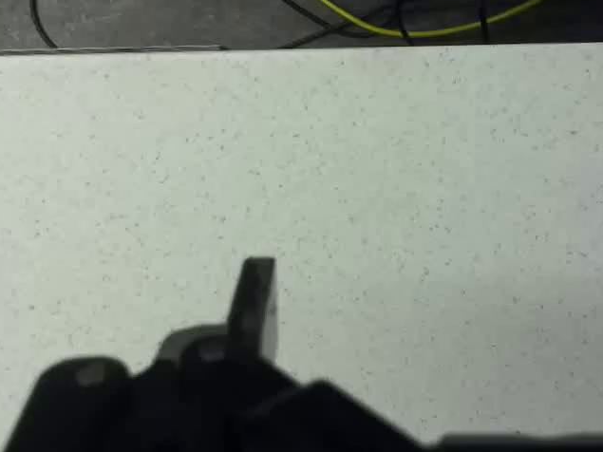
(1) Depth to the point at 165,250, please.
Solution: It's 41.9 centimetres away.
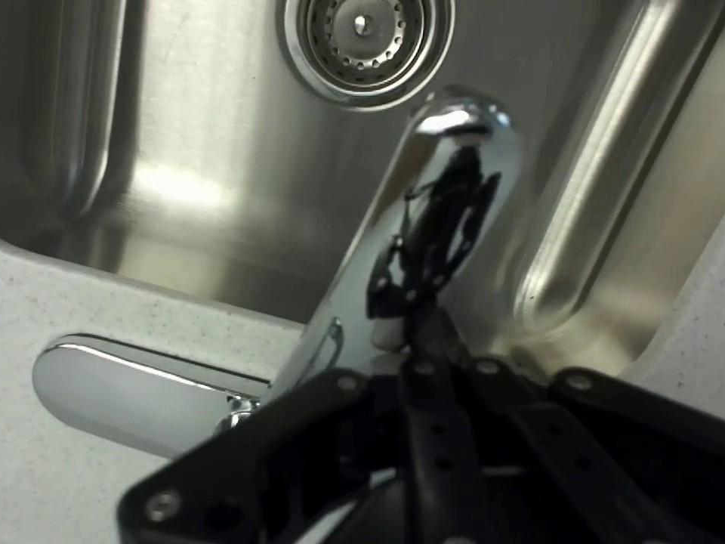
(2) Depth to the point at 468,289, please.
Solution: It's 44.5 centimetres away.
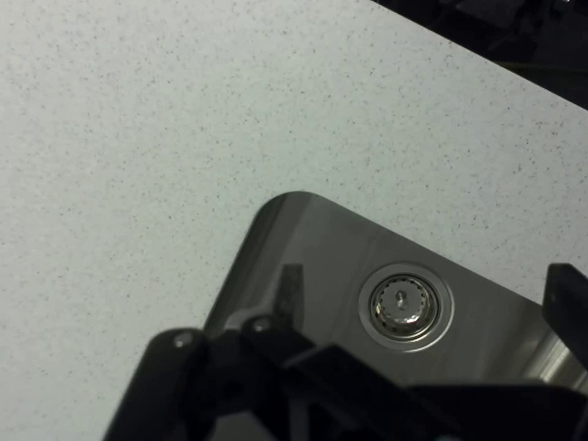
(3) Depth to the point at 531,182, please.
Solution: It's 34.3 centimetres away.
